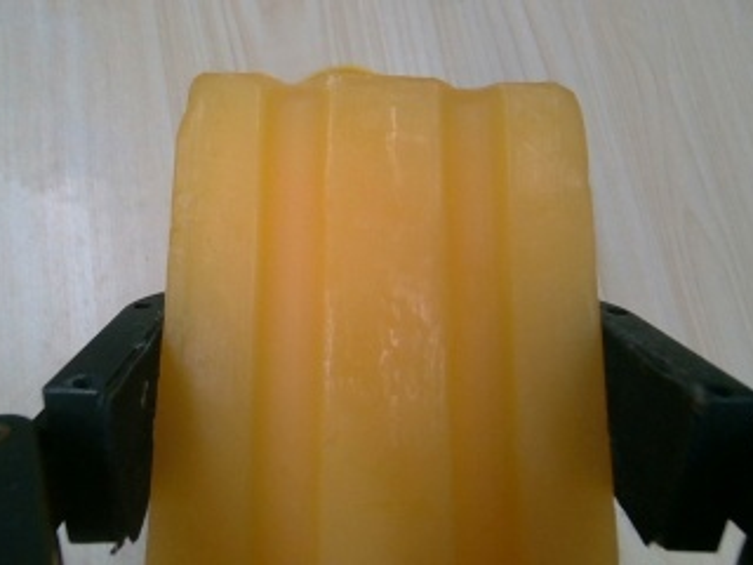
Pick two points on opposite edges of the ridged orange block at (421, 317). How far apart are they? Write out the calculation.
Actual span ≈ 6.5 cm
Edge pixels: (168, 317), (596, 317)
Span in the image = 596 - 168 = 428 px
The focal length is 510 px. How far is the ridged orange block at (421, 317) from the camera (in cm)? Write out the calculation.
Distance from the camera = focal length * actual span / span in the image = 510 * 6.5 / 428 = 7.7 cm
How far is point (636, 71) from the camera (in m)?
0.253
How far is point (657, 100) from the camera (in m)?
0.252
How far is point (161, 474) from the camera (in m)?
0.075
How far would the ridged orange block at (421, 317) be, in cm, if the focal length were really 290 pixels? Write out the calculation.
Distance from the camera = focal length * actual span / span in the image = 290 * 6.5 / 428 = 4.4 cm
